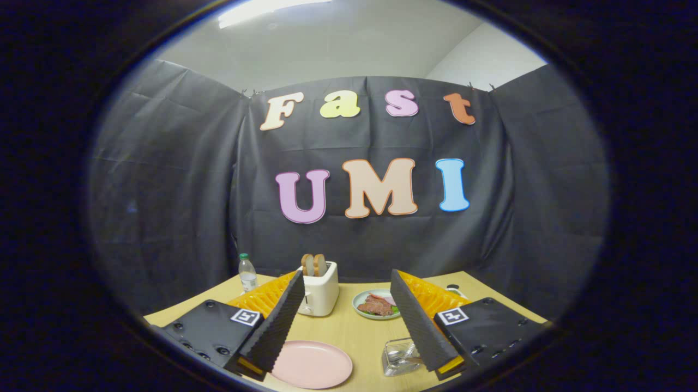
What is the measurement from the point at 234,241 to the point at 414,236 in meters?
1.019

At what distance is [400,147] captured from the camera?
0.853m

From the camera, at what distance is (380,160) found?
0.862 metres

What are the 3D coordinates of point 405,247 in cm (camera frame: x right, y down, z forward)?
(25.6, 24.6, 82.1)

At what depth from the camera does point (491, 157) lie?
75.5 cm

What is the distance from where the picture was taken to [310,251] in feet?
2.822

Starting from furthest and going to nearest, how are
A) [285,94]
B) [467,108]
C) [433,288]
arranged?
[285,94], [467,108], [433,288]

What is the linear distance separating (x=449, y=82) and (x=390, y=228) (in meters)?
1.212

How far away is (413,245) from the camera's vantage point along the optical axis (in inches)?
32.19

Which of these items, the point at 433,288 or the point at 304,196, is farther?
the point at 304,196

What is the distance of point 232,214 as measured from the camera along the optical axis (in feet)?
2.946

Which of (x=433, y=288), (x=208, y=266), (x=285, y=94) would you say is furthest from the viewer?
(x=285, y=94)

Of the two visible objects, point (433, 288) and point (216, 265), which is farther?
point (216, 265)

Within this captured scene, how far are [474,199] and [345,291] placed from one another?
81.3 centimetres

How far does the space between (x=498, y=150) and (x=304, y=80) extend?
1.675 metres

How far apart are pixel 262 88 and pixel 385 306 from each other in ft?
6.589

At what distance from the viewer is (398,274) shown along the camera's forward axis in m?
0.129

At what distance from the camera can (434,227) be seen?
812 millimetres

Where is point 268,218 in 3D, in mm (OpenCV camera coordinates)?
(-453, 97, 890)

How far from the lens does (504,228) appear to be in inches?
27.77

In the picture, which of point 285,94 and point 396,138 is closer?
point 396,138

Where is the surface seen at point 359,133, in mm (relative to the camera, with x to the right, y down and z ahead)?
(38, -424, 878)

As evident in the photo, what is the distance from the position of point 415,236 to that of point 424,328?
81.6 cm
